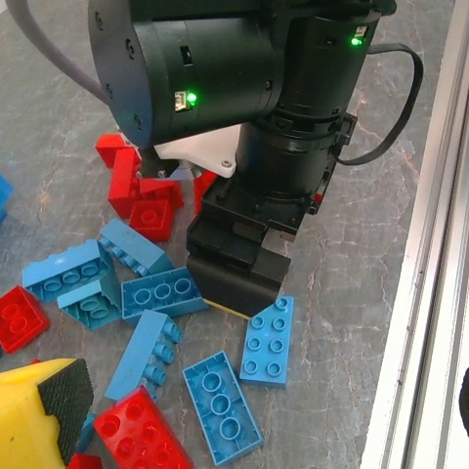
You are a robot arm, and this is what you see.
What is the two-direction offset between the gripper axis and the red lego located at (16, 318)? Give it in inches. left 8.0, down 4.6
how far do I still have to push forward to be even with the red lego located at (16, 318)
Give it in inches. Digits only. 6.6
